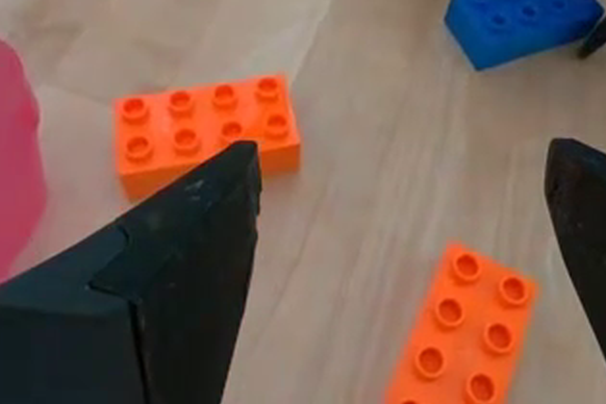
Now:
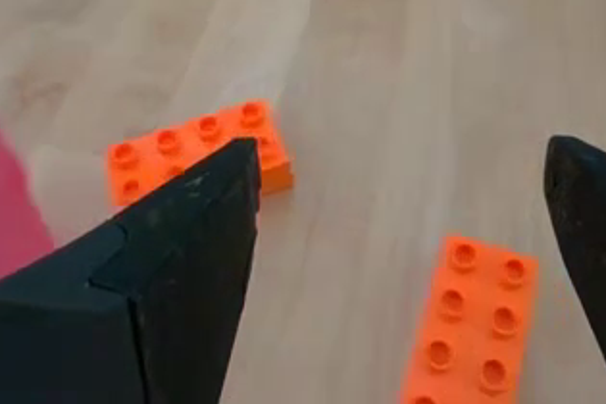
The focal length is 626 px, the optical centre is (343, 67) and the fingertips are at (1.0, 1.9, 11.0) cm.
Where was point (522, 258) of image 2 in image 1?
[522, 278]
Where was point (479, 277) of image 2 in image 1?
[479, 291]
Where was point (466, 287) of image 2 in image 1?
[465, 299]
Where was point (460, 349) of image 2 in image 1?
[452, 360]
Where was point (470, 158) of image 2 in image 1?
[479, 170]
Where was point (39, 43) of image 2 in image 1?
out of view
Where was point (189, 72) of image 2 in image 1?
[207, 36]
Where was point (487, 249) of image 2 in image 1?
[489, 264]
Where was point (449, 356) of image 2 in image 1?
[441, 366]
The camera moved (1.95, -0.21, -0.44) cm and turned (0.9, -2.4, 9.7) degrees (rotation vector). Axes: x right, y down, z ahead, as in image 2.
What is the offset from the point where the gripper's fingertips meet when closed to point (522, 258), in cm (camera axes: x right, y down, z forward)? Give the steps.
Match in image 1: (522, 278)
Lens distortion: small
With the camera's turn undone = (522, 278) rotated by (-0.9, 2.4, -9.7) degrees = (586, 256)
Shift in x = 586 - 522 = 64 px
Pixels from centre = 586 - 343 = 243 px
Depth = (focal length × move right - pixels from centre × move ahead) / shift = (626 × 1.95 - 243 × (-0.44)) / 64 = (1220.7 - (-106.92)) / 64 = 1327.62 / 64 = 20.7 cm
Right of the camera = (x - centre x) × depth / focal length = (522 - 343) × 20.7 / 626 = 5.9 cm
Down from the camera = (y - centre y) × depth / focal length = (258 - 67) × 20.7 / 626 = 6.3 cm
From the fingertips = (right, down, depth) - fingertips = (5.9, 6.3, 20.7) - (1.0, 1.9, 11.0) = (4.9, 4.4, 9.7) cm
Would the fingertips close on that exact spot? no
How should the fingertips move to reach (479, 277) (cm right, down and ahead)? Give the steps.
Match in image 1: (479, 291)
Lens distortion: small
With the camera's turn undone = (479, 291) rotated by (-0.9, 2.4, -9.7) degrees = (545, 276)
Shift in x = 545 - 479 = 66 px
Pixels from centre = 545 - 343 = 202 px
Depth = (focal length × move right - pixels from centre × move ahead) / shift = (626 × 1.95 - 202 × (-0.44)) / 66 = (1220.7 - (-88.88)) / 66 = 1309.58 / 66 = 19.8 cm
Right of the camera = (x - centre x) × depth / focal length = (479 - 343) × 19.8 / 626 = 4.3 cm
Down from the camera = (y - centre y) × depth / focal length = (277 - 67) × 19.8 / 626 = 6.6 cm
From the fingertips = (right, down, depth) - fingertips = (4.3, 6.6, 19.8) - (1.0, 1.9, 11.0) = (3.3, 4.7, 8.8) cm
Would the fingertips close on that exact spot? no
